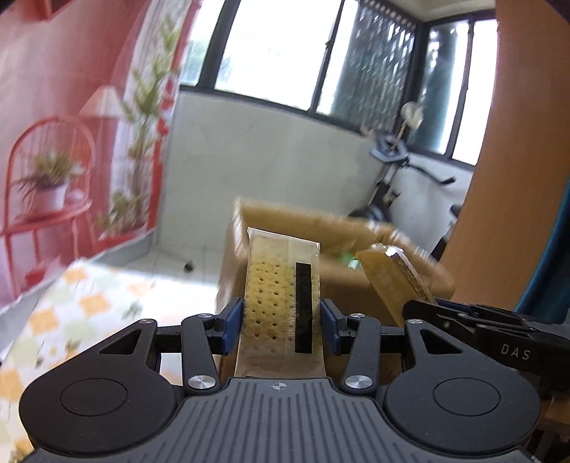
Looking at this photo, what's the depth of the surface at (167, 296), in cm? About 44.1 centimetres from the camera.
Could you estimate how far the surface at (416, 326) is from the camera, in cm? I'd say 8.6 centimetres.
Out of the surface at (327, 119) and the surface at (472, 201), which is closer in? It looks like the surface at (472, 201) is nearer.
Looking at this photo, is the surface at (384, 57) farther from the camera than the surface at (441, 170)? Yep.
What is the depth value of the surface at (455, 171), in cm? About 112.9 centimetres from the camera.
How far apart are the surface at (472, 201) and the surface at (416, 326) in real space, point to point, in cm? That's roughly 68.9 centimetres.
